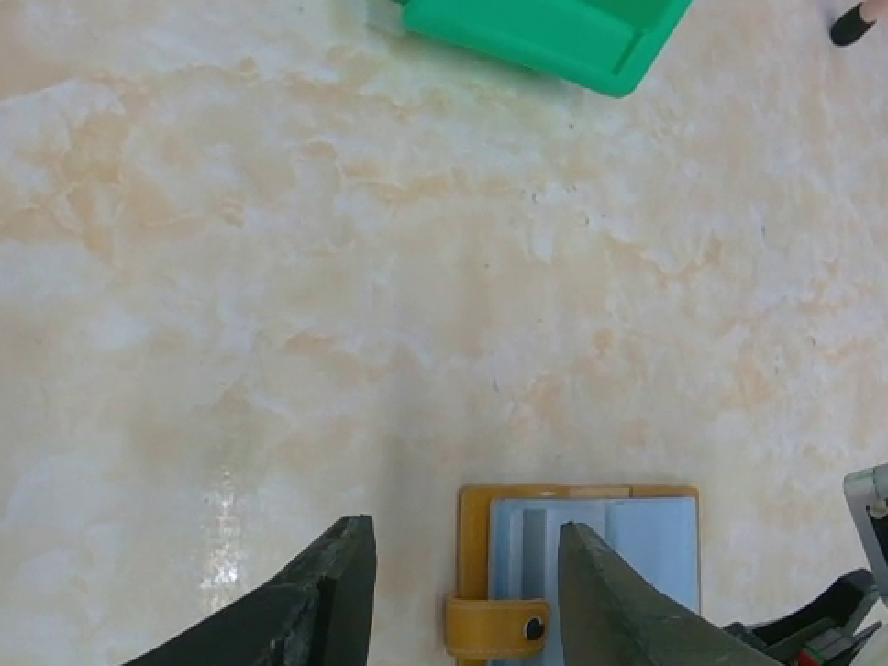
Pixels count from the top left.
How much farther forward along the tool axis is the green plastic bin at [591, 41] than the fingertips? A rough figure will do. About 25 centimeters along the axis.
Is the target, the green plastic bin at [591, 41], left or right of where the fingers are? For the green plastic bin at [591, 41], it's right.
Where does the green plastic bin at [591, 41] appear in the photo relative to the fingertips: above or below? The green plastic bin at [591, 41] appears above the fingertips in the photo.
